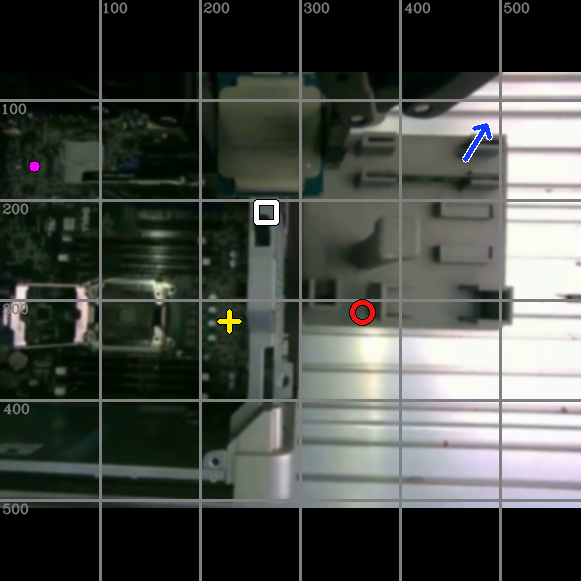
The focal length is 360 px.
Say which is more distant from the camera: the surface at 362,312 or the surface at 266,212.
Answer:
the surface at 362,312
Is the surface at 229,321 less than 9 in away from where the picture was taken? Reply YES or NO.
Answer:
NO
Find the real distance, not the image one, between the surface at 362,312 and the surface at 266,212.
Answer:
7.7 in
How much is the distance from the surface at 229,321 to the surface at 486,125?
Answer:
13.8 in
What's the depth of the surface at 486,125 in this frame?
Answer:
15.2 in
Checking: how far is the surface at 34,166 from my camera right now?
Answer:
15.2 in
